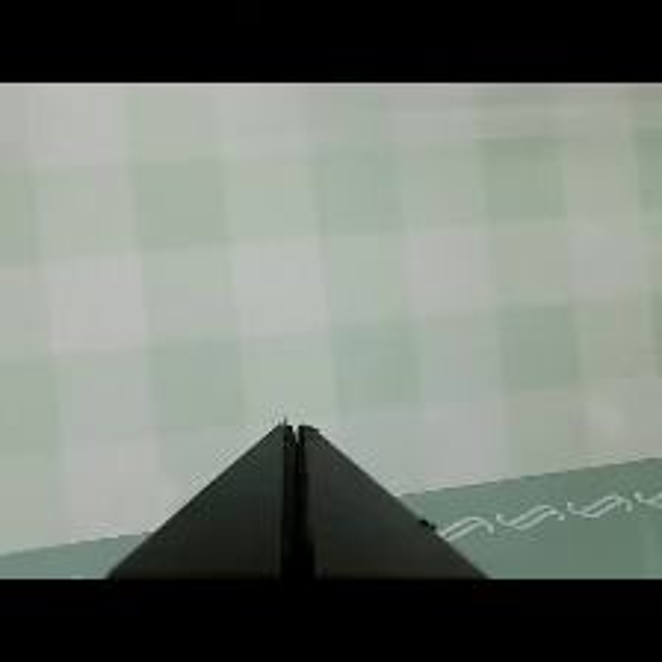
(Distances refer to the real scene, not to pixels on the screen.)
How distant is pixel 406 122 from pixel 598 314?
0.126m

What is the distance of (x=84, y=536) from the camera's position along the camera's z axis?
292 millimetres

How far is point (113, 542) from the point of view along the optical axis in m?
0.294

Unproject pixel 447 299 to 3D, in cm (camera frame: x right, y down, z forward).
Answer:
(6.2, -1.9, 31.9)

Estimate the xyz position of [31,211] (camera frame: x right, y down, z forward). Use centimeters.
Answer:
(-11.4, -5.4, 29.2)

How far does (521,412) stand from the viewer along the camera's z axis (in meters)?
0.323

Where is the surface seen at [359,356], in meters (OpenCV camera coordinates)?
(0.022, 0.006, 0.312)

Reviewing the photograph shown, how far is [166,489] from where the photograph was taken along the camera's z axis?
29.8cm

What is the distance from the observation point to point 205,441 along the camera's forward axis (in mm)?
301

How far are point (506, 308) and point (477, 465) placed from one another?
0.072 meters

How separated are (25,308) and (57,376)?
0.031 metres

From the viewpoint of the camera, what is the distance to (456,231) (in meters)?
0.321

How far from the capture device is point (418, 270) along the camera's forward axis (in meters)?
0.317

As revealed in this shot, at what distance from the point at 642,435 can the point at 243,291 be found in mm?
197

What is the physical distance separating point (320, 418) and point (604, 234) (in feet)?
0.520

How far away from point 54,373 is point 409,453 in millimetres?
155

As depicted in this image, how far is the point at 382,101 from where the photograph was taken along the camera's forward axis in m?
0.316

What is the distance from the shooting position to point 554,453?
325 mm
